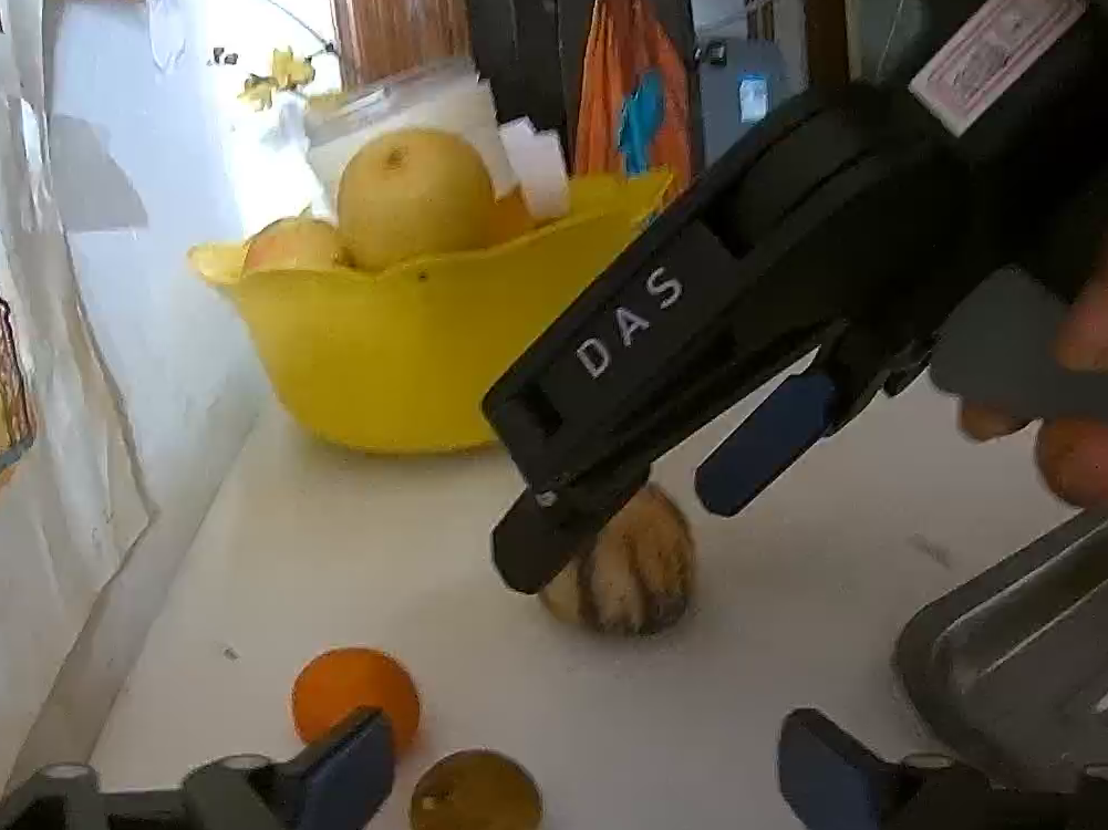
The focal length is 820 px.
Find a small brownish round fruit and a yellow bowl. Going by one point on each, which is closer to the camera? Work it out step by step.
Small brownish round fruit: pixel (476, 808), depth ≈ 16.2 cm
Yellow bowl: pixel (402, 354), depth ≈ 29.0 cm
Depths: 16.2 < 29.0
Closer: small brownish round fruit
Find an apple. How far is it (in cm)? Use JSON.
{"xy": [291, 244], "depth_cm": 30.9}
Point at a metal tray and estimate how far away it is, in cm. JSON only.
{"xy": [1077, 675], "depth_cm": 19.6}
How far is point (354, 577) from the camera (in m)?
0.273
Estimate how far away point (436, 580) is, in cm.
26.8
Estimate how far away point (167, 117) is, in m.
0.295
